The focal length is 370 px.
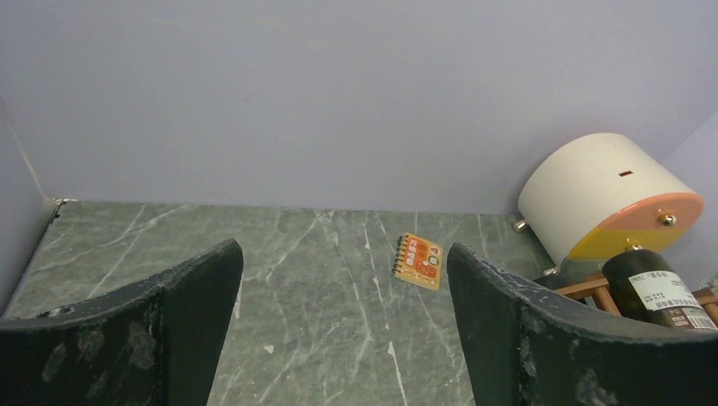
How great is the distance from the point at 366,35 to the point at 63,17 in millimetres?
363

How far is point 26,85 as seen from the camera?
46.9cm

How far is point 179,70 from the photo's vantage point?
1.598ft

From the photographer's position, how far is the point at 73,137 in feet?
1.739

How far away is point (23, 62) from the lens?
17.69 inches

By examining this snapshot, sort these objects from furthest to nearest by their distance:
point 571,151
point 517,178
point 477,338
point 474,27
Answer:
point 517,178 > point 571,151 > point 474,27 > point 477,338

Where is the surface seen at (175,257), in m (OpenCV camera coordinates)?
(-0.283, 0.081, 0.564)

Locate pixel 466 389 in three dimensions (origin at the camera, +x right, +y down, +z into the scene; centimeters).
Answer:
(15.7, 26.8, 52.7)

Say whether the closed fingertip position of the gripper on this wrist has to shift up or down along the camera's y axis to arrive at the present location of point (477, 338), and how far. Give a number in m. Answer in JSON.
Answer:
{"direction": "down", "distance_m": 0.023}

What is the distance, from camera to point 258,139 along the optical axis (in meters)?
0.581

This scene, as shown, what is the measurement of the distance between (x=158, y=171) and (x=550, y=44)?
0.645 metres

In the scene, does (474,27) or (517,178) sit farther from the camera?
(517,178)

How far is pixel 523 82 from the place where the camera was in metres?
0.586

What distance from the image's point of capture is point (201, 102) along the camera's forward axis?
0.524m

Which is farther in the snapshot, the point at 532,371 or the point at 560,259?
the point at 560,259

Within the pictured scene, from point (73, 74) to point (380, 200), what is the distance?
1.687 ft

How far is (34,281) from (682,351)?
0.661 metres

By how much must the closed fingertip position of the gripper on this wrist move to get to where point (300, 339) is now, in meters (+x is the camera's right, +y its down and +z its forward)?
(-0.077, 0.175, 0.373)

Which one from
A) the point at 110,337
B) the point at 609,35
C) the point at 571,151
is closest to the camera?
the point at 110,337

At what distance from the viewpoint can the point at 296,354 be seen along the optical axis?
50.6cm

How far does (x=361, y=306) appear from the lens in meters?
0.583

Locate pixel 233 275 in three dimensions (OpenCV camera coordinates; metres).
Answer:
(-0.047, 0.027, 0.138)

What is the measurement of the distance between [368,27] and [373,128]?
0.161 meters

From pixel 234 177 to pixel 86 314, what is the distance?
22.87 inches

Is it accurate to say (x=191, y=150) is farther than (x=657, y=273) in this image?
Yes

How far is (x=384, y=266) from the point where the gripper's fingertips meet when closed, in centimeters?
50.8

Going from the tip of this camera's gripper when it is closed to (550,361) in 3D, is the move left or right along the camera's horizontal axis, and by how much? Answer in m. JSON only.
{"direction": "right", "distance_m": 0.043}
